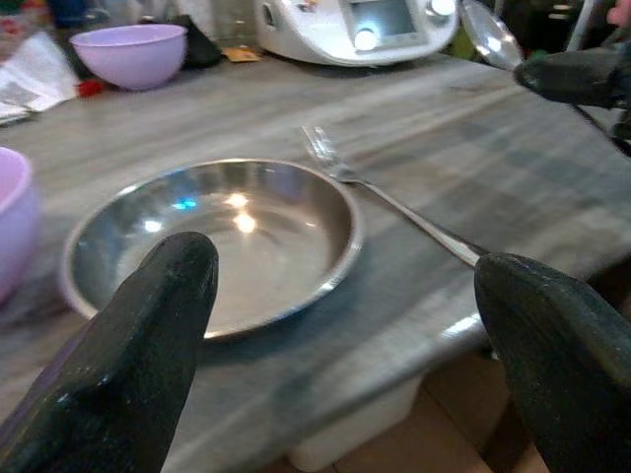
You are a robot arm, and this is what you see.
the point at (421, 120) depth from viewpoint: 16 in.
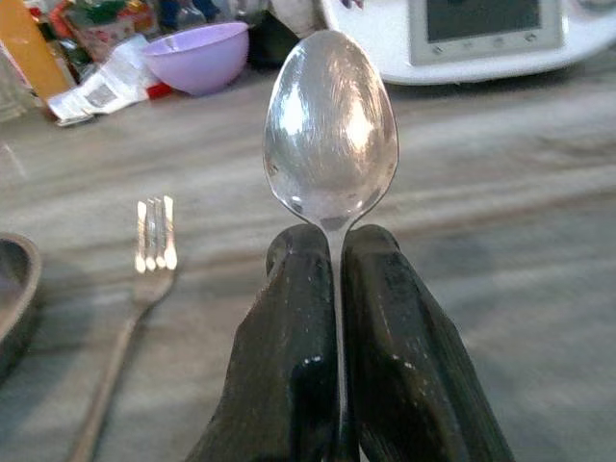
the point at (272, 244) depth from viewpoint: 4 in.
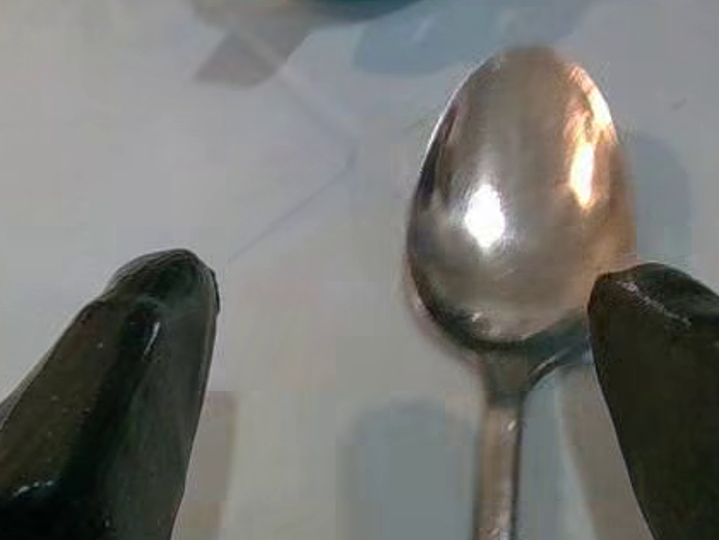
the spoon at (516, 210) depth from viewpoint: 5 in.
